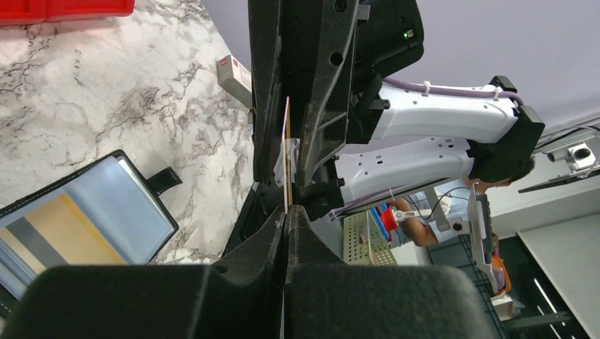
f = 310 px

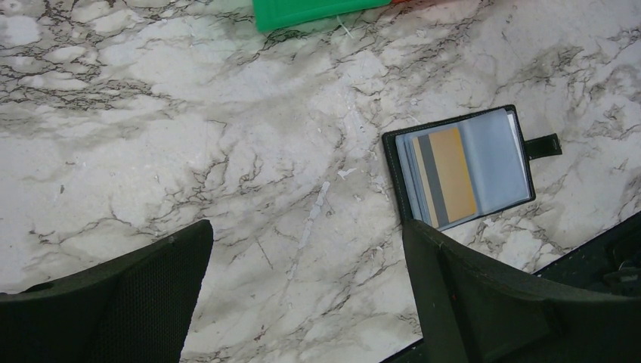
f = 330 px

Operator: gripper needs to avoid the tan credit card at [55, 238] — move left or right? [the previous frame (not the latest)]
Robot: right
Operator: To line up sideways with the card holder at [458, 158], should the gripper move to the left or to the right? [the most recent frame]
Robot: right
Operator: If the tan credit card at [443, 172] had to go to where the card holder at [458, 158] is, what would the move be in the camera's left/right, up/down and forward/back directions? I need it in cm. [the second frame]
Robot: 1.5 right; 1.3 up; 0.6 forward
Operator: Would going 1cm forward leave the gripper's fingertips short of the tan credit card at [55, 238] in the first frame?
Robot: yes
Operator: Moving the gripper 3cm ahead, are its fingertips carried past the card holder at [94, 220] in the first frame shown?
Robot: no
